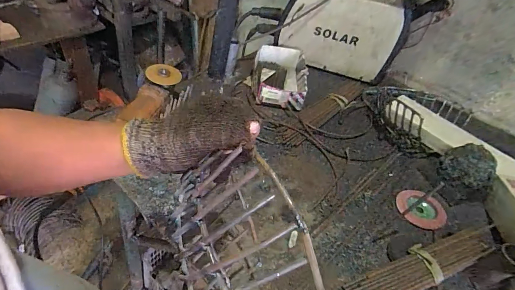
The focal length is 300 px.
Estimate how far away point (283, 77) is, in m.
0.845
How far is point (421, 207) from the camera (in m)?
0.616
